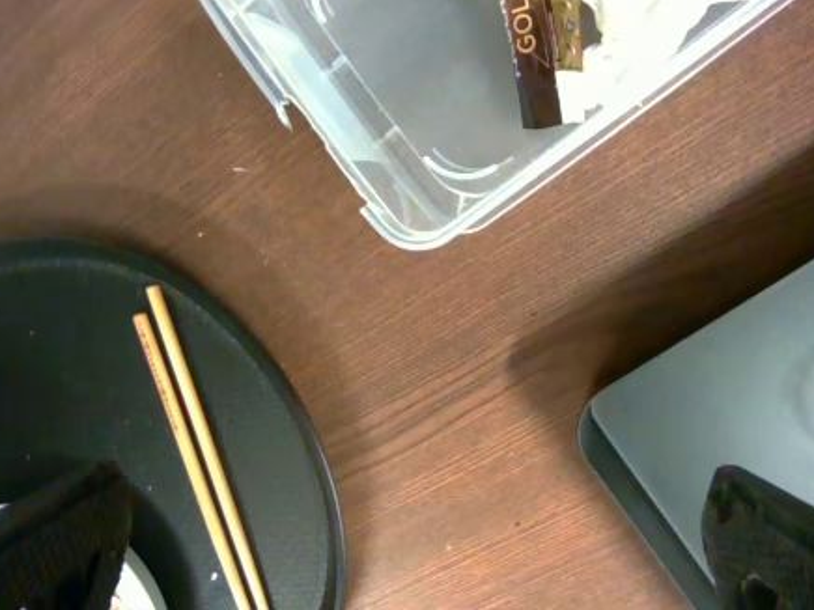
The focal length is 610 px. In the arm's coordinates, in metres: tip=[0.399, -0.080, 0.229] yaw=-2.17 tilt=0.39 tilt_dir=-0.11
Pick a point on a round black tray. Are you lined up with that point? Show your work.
Round black tray: at (0, 392)
Spot straight below the gripper: (499, 302)
Error right in the image ≈ -0.320 m
Error up in the image ≈ -0.070 m
Image right, in the arm's axes = (cos(yaw), sin(yaw)) = (cos(-2.17), sin(-2.17)) = (-0.564, -0.826)
Image up, in the arm's axes = (-sin(yaw), cos(yaw)) = (0.826, -0.564)
Move = error right × image right + error up × image up = -0.320 × (-0.564, -0.826) + (-0.070) × (0.826, -0.564) = (0.123, 0.304) m
New position = tip + move = (0.399, -0.080) + (0.123, 0.304) = (0.522, 0.224) m
Distance to move = √(0.123² + 0.304²) = 0.328 m
Lined up (within 0.02 m)? 0.328 ≥ 0.02, so no
